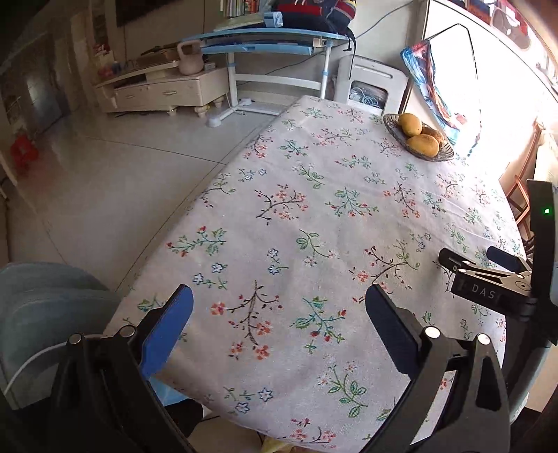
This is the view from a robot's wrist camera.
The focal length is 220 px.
Measured from the camera, the surface at (x=349, y=248) is 7.1 in away.
Ranking the surface at (x=127, y=237) and the surface at (x=359, y=326) by depth, the farther comes out as the surface at (x=127, y=237).
The real-world distance between the surface at (x=443, y=117) and the surface at (x=412, y=331) is approximately 45.0 in.
The distance between the lens and the surface at (x=412, y=331) is 2.5 in.
